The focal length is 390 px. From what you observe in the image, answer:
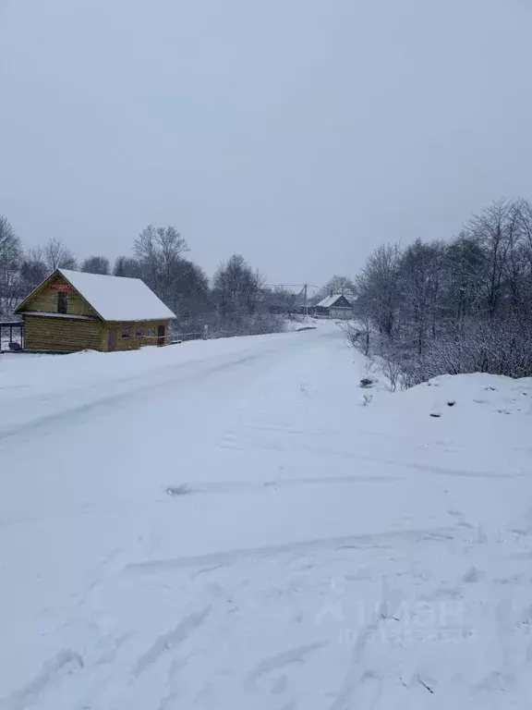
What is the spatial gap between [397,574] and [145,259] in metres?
54.2

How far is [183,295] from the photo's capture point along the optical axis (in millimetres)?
53969

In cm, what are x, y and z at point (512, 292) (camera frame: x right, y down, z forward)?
(1297, -328, 2052)

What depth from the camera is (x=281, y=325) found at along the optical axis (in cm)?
4638

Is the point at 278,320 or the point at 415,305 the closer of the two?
the point at 415,305

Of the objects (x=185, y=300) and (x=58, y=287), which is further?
(x=185, y=300)

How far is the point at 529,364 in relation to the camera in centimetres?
943

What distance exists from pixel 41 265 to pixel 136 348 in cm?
3664

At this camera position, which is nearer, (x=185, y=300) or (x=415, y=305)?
(x=415, y=305)

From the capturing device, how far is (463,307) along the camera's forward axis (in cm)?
2392

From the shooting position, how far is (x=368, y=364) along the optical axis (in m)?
16.8

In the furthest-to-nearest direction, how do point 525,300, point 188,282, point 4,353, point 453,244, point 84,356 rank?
point 188,282
point 453,244
point 4,353
point 525,300
point 84,356

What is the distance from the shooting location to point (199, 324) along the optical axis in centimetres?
4516

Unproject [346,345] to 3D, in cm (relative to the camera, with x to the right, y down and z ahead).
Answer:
(542, -65, 2612)

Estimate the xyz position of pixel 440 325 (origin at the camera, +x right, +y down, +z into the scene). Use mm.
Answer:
(9228, -1542, 20641)

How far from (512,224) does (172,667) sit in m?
25.5

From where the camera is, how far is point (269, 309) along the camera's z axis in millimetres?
59844

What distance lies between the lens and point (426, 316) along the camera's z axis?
20.7 meters

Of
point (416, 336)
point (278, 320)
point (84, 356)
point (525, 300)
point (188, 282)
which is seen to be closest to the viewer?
point (84, 356)

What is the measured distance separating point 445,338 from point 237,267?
45753 mm

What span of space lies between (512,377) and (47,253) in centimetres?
6335

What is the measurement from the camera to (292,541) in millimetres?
3762

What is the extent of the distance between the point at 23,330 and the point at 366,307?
23924 mm
